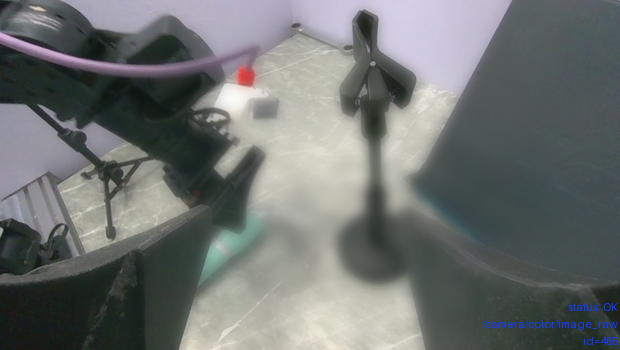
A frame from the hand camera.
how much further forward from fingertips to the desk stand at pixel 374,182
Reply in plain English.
The approach-axis offset between the TCP and the desk stand at pixel 374,182 is 126 millimetres.

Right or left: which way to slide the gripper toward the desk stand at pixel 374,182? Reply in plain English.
With respect to the fingers, the desk stand at pixel 374,182 is located on the right.

